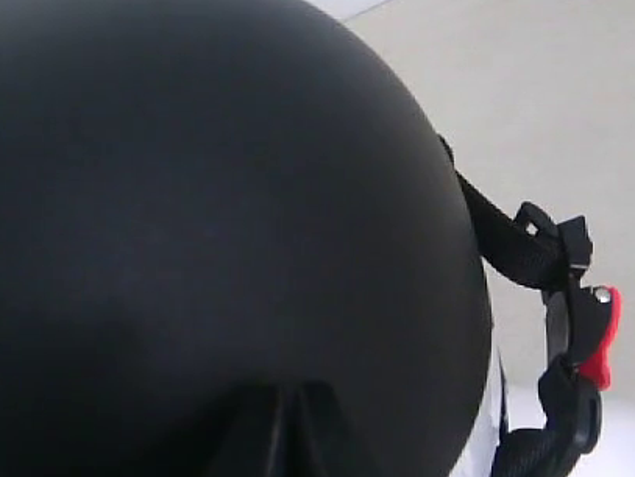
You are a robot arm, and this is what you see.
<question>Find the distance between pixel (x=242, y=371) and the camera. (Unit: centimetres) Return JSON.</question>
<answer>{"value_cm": 10.8}</answer>
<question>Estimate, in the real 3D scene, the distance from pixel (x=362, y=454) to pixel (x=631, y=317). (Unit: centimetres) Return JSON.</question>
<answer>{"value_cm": 40.2}</answer>
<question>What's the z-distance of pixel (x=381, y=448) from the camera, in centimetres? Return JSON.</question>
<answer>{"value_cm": 11.7}</answer>
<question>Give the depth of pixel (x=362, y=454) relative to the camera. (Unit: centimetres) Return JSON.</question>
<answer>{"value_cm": 9.3}</answer>
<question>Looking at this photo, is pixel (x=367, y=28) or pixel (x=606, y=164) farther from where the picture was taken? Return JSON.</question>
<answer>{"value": "pixel (x=367, y=28)"}</answer>
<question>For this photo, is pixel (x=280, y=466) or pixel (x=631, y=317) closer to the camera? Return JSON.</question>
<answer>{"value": "pixel (x=280, y=466)"}</answer>
